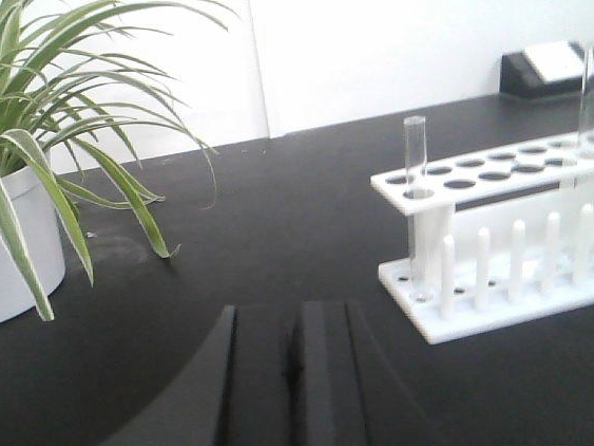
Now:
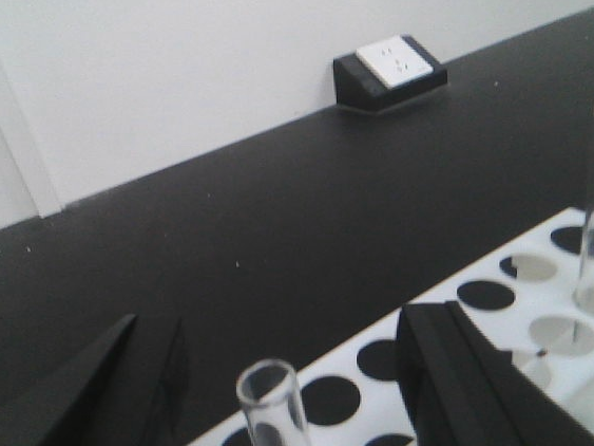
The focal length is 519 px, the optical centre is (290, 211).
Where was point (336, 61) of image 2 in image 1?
[504, 57]
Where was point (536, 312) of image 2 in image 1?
[552, 156]
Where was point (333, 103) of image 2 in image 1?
[496, 90]
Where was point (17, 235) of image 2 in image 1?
[256, 145]
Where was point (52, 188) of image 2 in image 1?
[280, 120]
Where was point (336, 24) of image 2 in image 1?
[509, 28]
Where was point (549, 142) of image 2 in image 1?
out of view
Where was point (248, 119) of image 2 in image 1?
[422, 94]
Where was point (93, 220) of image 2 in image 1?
[304, 143]
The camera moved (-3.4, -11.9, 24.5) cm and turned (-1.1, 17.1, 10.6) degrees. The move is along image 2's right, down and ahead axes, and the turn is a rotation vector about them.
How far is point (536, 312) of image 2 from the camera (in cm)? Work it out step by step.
Same point in image 1: (552, 156)
Lens distortion: small
Without the rotation = (552, 156) rotated by (1.1, -17.1, -10.6) degrees = (366, 122)
Shift in y = 122 − 312 = -190 px
Pixels from centre = 122 − 211 = -89 px
Depth = (focal length × move down − pixels from centre × move ahead) ÷ shift = (519 × (-11.9) − (-89) × 24.5) ÷ (-190) = (-6176.1 − (-2180.5)) ÷ (-190) = -3995.6 ÷ (-190) = 21.0 cm
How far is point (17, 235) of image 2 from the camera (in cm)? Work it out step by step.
Same point in image 1: (256, 145)
Lens distortion: small
Without the rotation = (256, 145) rotated by (1.1, -17.1, -10.6) degrees = (79, 153)
Shift in y = 153 − 235 = -82 px
Pixels from centre = 153 − 211 = -58 px
Depth = (focal length × move down − pixels from centre × move ahead) ÷ shift = (519 × (-11.9) − (-58) × 24.5) ÷ (-82) = (-6176.1 − (-1421)) ÷ (-82) = -4755.1 ÷ (-82) = 58.0 cm
